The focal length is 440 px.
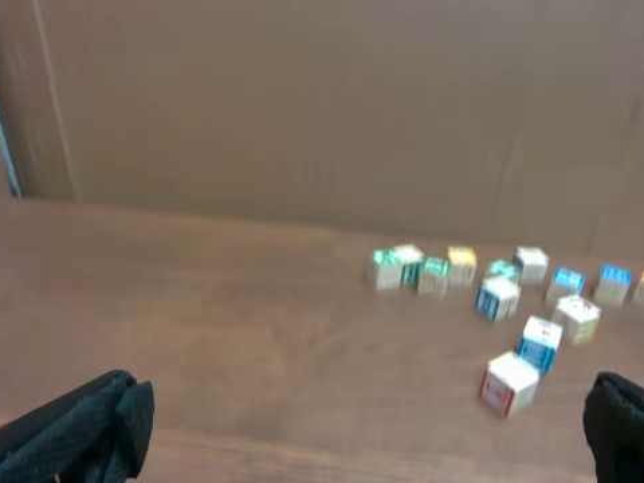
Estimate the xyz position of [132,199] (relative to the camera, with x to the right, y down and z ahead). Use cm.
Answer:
(-30.1, -6.8, 71.7)

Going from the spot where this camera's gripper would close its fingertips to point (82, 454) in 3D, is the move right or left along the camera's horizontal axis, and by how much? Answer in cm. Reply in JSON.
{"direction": "left", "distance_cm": 4.9}

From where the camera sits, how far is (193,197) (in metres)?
0.691

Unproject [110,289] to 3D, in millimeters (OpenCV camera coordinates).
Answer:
(-220, 50, 472)

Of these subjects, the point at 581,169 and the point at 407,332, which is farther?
the point at 581,169

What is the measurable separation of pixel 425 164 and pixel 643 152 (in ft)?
0.935

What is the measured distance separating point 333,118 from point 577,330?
39.2cm

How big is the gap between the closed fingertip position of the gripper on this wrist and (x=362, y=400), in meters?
0.265

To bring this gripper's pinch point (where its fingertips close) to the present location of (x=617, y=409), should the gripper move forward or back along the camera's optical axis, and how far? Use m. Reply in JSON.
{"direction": "back", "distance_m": 0.022}

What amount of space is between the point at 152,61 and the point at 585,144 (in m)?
0.594

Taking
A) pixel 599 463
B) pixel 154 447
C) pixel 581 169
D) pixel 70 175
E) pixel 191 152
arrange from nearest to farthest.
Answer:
pixel 599 463 < pixel 154 447 < pixel 581 169 < pixel 191 152 < pixel 70 175

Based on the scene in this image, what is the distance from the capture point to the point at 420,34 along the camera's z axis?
0.528 meters

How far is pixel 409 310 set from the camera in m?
0.456

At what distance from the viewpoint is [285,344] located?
401mm

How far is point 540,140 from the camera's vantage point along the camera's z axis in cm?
55.5

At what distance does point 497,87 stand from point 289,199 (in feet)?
1.063

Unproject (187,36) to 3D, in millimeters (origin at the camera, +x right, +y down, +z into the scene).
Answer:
(-177, -270, 587)

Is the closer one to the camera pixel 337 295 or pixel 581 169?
pixel 337 295

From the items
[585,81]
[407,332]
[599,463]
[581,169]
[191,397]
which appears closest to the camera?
[599,463]

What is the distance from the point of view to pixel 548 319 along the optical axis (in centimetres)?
44.9

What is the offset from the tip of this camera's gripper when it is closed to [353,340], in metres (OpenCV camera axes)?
(0.024, 0.059, 0.315)

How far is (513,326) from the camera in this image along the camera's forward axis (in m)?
0.434

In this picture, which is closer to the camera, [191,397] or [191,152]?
[191,397]

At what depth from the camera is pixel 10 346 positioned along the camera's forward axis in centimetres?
38.7

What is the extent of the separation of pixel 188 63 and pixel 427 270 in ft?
1.386

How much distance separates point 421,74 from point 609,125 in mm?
252

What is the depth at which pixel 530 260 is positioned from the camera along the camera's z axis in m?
0.506
